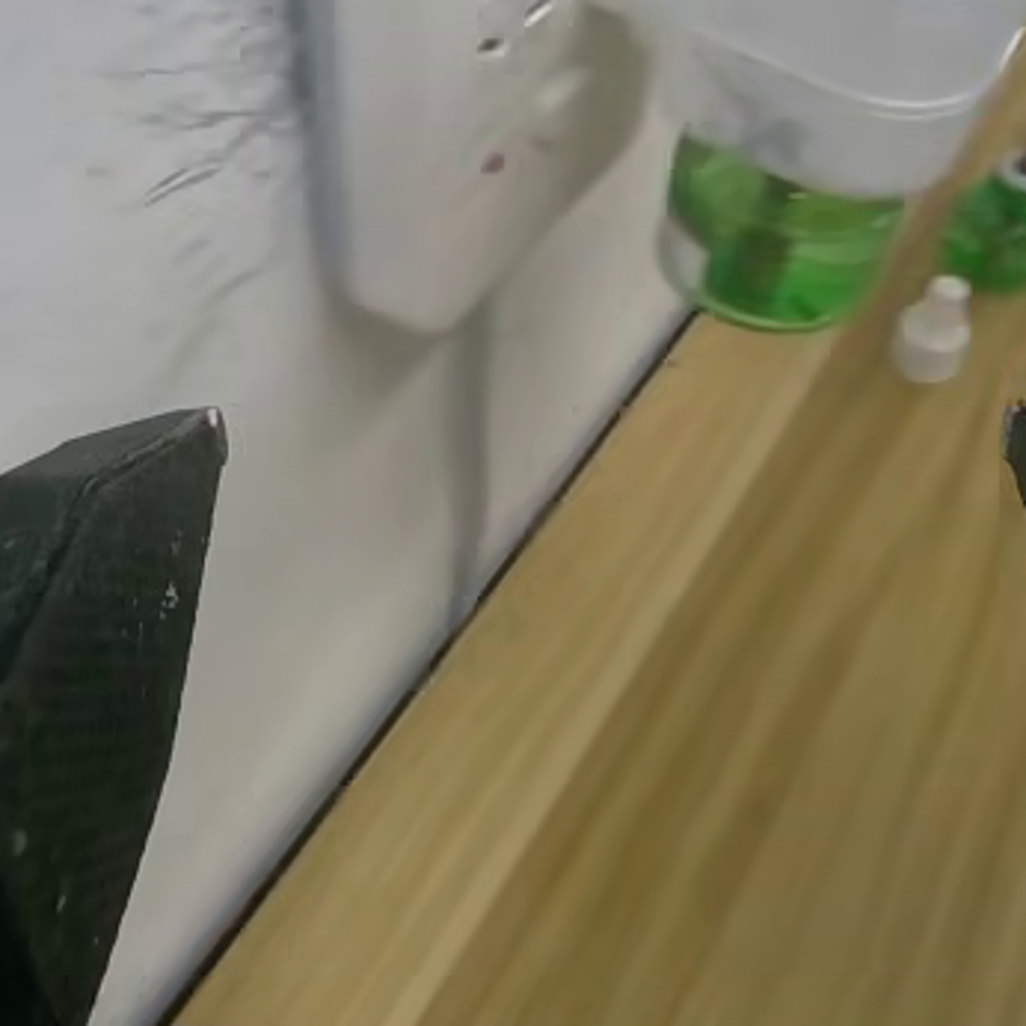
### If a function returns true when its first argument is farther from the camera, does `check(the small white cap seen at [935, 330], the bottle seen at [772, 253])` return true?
Yes.

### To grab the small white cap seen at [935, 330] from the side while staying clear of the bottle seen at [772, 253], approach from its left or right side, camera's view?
Right.

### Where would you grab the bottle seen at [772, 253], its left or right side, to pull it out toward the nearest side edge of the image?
Right.

